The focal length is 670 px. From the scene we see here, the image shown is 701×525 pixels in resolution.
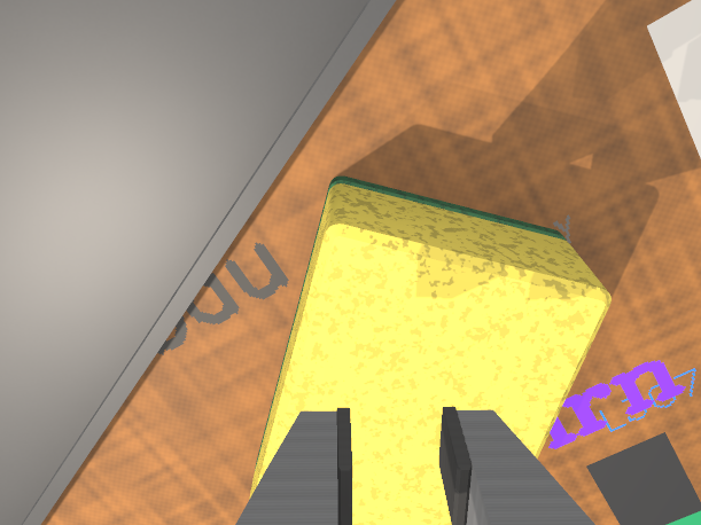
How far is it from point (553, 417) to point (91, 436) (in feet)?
0.412

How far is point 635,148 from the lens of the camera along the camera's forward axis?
0.561 ft

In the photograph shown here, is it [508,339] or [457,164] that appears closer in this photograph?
[508,339]

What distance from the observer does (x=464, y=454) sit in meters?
0.099

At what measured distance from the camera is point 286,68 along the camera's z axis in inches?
6.30

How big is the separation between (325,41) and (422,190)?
0.045 metres

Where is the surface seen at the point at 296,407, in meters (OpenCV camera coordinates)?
(-0.012, 0.034, 0.155)

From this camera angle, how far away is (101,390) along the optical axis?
19.6 cm

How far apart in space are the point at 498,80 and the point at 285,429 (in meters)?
0.098

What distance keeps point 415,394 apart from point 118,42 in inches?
4.23

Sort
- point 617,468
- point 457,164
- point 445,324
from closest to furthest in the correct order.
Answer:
point 445,324 → point 457,164 → point 617,468

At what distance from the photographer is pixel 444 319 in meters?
0.146

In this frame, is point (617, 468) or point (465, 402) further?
point (617, 468)

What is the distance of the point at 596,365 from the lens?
19.6 cm

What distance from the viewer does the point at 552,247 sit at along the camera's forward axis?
0.537 ft

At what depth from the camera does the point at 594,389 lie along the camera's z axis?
0.199 m

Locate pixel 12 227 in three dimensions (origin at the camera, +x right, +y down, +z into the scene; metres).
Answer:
(-0.089, -0.009, 0.176)

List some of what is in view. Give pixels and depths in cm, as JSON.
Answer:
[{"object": "sponge", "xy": [428, 342], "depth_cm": 14.9}]
